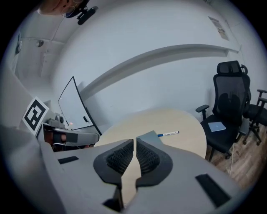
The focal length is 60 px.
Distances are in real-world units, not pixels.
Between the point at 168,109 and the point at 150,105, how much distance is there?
321mm

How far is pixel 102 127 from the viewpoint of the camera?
4.584 feet

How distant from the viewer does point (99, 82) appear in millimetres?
1056

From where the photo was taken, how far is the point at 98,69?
2.674 feet

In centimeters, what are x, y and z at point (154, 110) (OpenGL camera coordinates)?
(28.7, -4.5, -89.3)

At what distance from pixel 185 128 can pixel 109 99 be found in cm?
115.7

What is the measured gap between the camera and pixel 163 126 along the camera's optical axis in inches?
19.47

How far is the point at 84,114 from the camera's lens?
944 millimetres

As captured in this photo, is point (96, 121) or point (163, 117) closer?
point (163, 117)

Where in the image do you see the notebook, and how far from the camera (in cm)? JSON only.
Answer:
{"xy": [146, 137], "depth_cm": 45.6}

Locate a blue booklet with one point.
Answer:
(217,126)

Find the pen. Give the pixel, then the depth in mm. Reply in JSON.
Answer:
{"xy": [167, 134], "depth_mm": 401}

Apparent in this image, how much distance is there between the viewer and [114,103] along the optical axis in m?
1.125

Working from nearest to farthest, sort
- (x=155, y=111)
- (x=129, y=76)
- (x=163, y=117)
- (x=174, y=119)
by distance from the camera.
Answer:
(x=174, y=119) < (x=163, y=117) < (x=155, y=111) < (x=129, y=76)

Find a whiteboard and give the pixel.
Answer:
(75, 111)

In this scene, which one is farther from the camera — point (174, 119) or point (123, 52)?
point (123, 52)

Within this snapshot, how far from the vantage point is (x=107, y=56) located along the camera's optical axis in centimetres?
73.1

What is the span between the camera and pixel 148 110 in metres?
0.956

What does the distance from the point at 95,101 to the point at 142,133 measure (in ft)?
3.872

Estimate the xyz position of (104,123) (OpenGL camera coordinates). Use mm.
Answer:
(-676, -386, -1343)

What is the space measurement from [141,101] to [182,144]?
0.804 metres
